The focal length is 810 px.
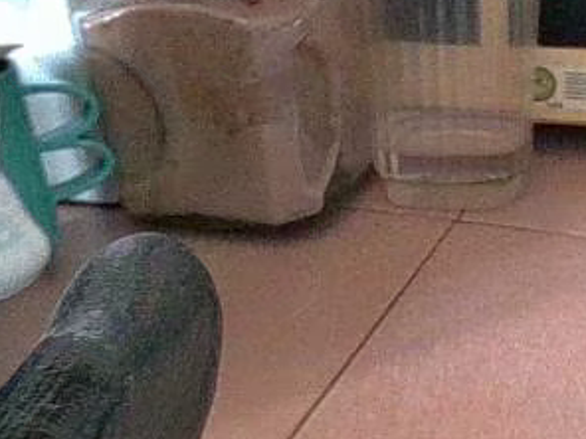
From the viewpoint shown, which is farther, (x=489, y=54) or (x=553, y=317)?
(x=489, y=54)

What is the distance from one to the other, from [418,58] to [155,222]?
158 millimetres

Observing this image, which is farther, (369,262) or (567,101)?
(567,101)

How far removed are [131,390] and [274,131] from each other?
29.8 cm

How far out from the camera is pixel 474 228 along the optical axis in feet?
1.27

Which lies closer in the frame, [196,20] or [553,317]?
[553,317]

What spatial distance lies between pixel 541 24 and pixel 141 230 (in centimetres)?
23.4

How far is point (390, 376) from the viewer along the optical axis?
0.941ft

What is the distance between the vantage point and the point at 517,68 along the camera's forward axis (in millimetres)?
399

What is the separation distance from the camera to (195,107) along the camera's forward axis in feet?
1.23

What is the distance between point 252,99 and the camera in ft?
1.19

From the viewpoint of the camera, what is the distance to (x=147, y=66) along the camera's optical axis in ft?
1.23

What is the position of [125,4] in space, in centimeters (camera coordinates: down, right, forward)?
(-9.3, -7.1, 36.9)

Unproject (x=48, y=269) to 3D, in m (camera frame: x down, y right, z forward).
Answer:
(0.024, -0.112, 0.394)

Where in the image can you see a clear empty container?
(450, 0)

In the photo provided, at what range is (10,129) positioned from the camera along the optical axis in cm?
35.7

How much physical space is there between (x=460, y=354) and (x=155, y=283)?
0.22m

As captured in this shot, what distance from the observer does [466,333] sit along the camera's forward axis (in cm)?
30.4
